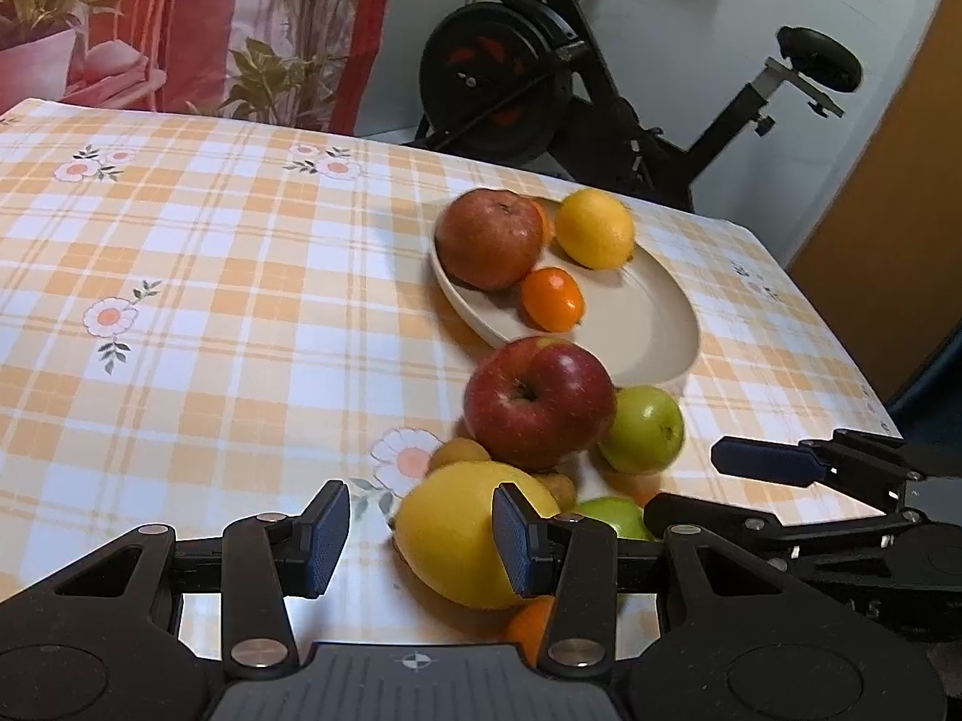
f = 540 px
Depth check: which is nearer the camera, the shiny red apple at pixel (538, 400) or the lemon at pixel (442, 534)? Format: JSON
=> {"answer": "lemon"}
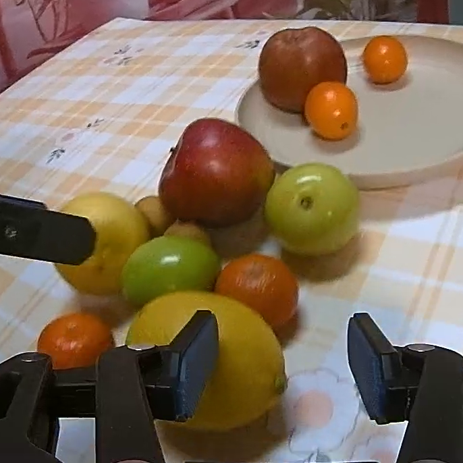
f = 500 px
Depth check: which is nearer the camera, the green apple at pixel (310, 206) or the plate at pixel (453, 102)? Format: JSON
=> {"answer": "green apple"}
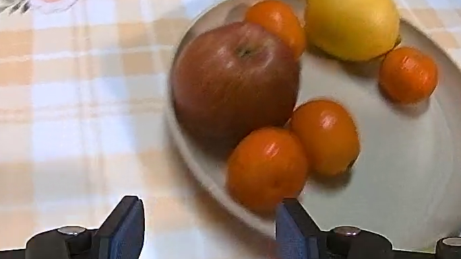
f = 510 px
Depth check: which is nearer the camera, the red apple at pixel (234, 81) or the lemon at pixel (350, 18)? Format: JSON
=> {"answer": "red apple"}
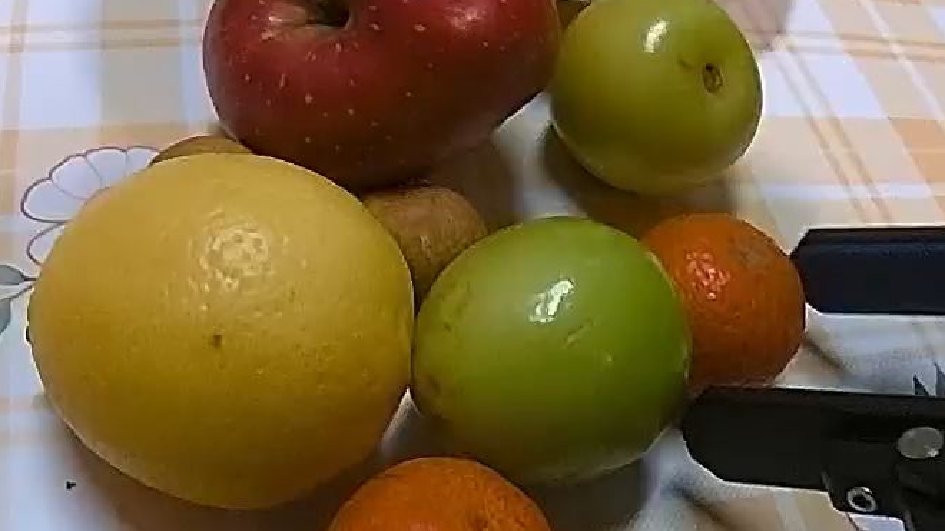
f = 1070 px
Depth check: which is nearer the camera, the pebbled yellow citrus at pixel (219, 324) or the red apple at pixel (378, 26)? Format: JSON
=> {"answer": "pebbled yellow citrus"}
